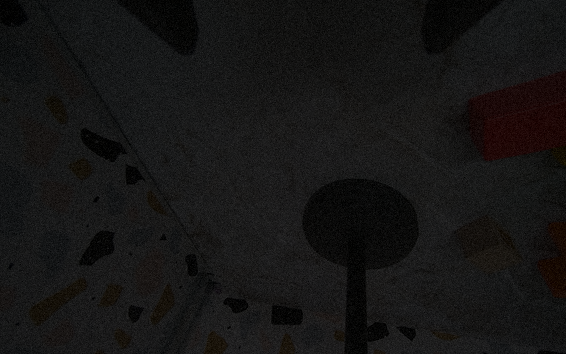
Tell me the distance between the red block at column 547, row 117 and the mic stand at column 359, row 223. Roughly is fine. 14 centimeters
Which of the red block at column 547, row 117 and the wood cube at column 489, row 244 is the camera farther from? the wood cube
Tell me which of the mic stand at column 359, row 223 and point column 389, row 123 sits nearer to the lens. point column 389, row 123
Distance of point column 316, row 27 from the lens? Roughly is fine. 15 centimeters
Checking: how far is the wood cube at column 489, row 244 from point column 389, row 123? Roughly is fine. 12 centimeters
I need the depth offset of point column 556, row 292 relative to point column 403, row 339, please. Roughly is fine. -17 centimeters
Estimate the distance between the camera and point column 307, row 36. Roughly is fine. 15 centimeters
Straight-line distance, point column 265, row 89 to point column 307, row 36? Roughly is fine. 5 centimeters
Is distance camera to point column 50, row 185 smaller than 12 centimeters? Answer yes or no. no
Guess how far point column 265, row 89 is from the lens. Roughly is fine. 18 centimeters
